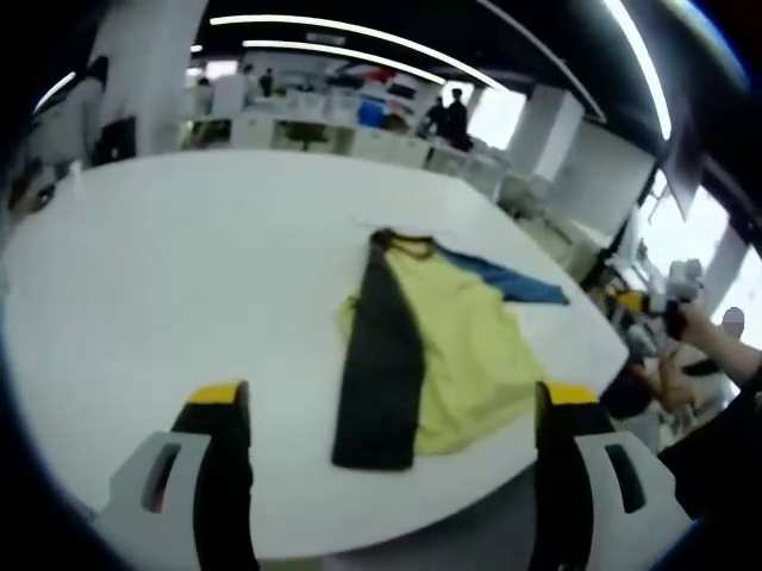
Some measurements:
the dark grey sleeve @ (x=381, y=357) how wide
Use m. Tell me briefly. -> About 0.102 meters.
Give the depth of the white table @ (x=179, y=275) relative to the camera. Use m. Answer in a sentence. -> I'd estimate 0.311 meters.
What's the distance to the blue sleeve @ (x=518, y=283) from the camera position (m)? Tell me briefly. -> Roughly 0.585 meters from the viewpoint.
